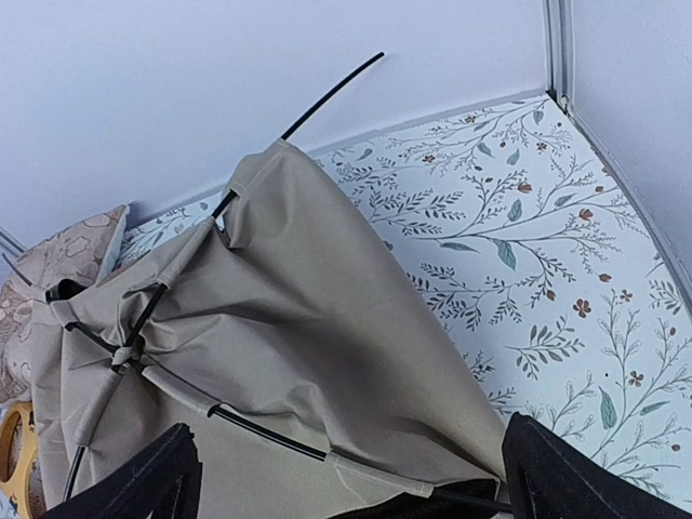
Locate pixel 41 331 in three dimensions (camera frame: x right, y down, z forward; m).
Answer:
(-0.361, 0.087, 0.324)

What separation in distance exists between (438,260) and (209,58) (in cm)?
38.9

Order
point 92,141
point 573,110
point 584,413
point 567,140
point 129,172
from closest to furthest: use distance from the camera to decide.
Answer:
point 584,413 → point 567,140 → point 573,110 → point 92,141 → point 129,172

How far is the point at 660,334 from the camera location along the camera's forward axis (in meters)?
0.229

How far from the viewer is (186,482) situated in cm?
8.5

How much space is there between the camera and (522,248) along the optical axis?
0.326m

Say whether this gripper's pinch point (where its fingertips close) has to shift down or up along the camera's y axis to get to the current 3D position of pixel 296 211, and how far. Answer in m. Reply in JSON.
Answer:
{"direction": "up", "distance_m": 0.094}

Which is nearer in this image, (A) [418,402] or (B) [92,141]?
(A) [418,402]

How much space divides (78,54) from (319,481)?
604 millimetres

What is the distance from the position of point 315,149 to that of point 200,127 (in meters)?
0.180

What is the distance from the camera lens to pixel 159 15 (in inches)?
14.20

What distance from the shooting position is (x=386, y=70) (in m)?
0.454

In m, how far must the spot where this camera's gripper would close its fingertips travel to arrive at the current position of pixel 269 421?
0.166

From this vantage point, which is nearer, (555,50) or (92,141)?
(555,50)

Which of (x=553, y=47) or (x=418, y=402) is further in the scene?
(x=553, y=47)

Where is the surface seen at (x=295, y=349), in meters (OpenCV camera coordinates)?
(-0.040, 0.070, 0.274)

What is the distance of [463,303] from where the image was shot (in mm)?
318

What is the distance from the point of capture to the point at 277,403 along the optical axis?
9.31 inches

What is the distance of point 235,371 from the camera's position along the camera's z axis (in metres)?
0.257

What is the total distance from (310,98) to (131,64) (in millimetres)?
268

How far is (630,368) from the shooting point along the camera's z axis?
22.7cm

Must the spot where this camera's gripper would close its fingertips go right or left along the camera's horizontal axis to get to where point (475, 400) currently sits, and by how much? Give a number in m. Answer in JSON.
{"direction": "right", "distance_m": 0.086}

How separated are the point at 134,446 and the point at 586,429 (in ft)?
1.207

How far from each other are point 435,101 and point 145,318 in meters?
0.456

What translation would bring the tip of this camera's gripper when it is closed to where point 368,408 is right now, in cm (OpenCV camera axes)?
(1.3, 5.6, 15.7)

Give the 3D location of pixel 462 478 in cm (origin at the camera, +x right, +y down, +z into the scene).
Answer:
(7.5, 14.5, 20.5)

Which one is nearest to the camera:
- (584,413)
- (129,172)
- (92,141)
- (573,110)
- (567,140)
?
(584,413)
